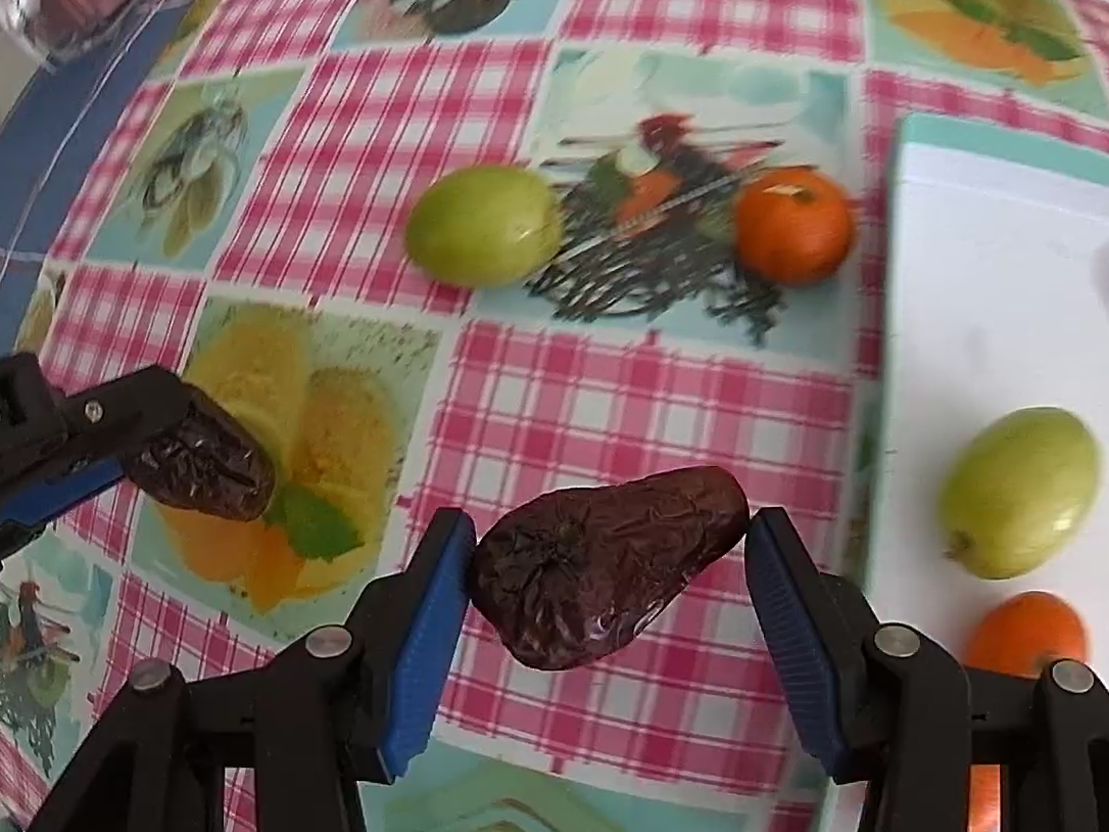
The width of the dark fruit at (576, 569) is 1 inch.
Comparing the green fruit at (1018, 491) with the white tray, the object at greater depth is the white tray.
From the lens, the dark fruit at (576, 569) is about 4 inches away.
